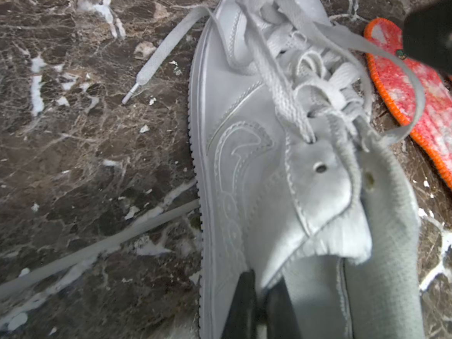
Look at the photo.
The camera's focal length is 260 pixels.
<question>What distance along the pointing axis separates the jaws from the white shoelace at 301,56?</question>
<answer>Roughly 59 mm.</answer>
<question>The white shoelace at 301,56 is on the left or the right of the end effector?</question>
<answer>Right, that's it.</answer>
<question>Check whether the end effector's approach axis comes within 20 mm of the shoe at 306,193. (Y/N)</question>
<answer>N</answer>
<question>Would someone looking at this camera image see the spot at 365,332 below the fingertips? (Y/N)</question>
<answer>Y.</answer>
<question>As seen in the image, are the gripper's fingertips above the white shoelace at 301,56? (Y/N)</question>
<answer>N.</answer>
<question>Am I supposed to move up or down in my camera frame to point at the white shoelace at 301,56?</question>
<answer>Direction: up.</answer>
